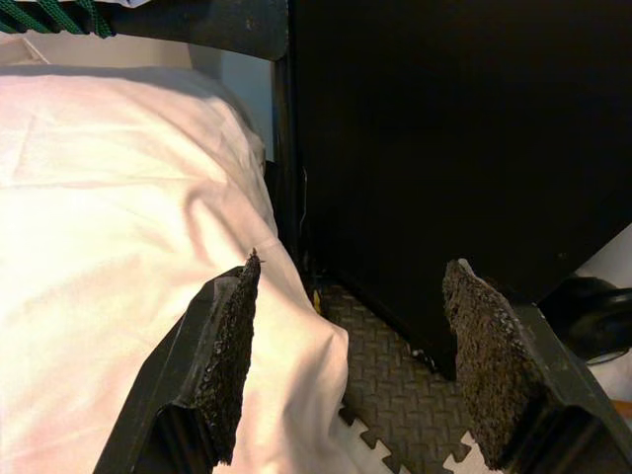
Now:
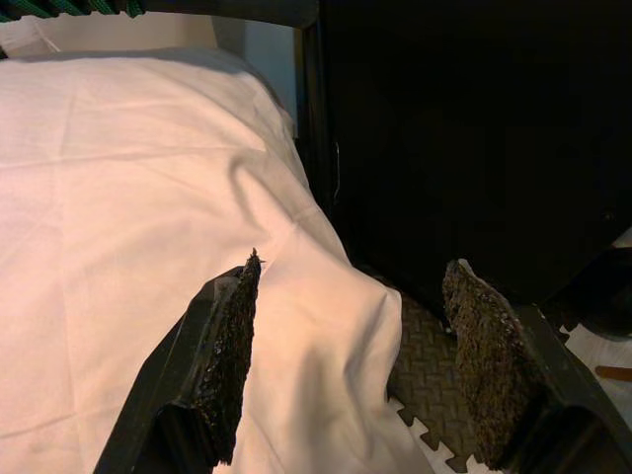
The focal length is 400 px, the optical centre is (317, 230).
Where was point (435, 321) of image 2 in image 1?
[403, 343]
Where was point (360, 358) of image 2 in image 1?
[303, 399]
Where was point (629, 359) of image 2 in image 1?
hidden
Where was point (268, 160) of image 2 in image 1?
[228, 192]
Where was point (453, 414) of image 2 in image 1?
[416, 437]
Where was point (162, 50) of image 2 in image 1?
[133, 71]
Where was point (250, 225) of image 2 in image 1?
[201, 260]
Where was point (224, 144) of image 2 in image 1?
[184, 175]
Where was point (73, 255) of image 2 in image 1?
[15, 287]
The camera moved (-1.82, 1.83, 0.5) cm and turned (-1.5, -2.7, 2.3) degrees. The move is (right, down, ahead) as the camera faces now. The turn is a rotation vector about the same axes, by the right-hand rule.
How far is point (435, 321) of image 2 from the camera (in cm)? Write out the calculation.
In image 1: (403, 343)
Lens distortion: small
With the camera's turn undone = (403, 343) rotated by (1.5, 2.7, -2.3) degrees = (427, 329)
Disparity in x = 427 - 435 = -8 px, too small to triangulate
Depth ~ 88.1 cm
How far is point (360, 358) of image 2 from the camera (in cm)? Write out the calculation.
In image 1: (303, 399)
Lens distortion: small
With the camera's turn undone = (303, 399) rotated by (1.5, 2.7, -2.3) degrees = (328, 387)
Disparity in x = 328 - 360 = -32 px
Pixels from centre = 328 - 317 = 11 px
Depth = (focal length * move right - pixels from centre * move ahead) / disparity = (400 * (-1.82) - 11 * 0.5) / (-32) = (-728 - 5.5) / (-32) = -733.5 / (-32) = 22.9 cm
